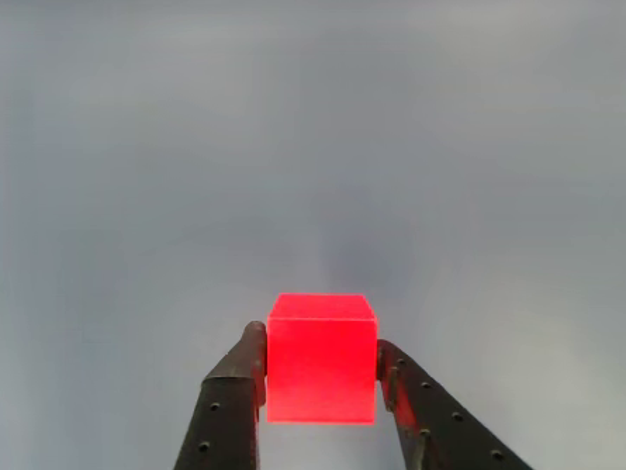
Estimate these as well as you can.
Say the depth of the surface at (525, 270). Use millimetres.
184
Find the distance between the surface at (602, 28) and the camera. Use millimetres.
183
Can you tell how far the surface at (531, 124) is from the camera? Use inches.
7.3
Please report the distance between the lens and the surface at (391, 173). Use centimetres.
18.8
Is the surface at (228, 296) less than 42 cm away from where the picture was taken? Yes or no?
yes
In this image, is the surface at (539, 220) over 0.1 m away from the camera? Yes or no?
yes
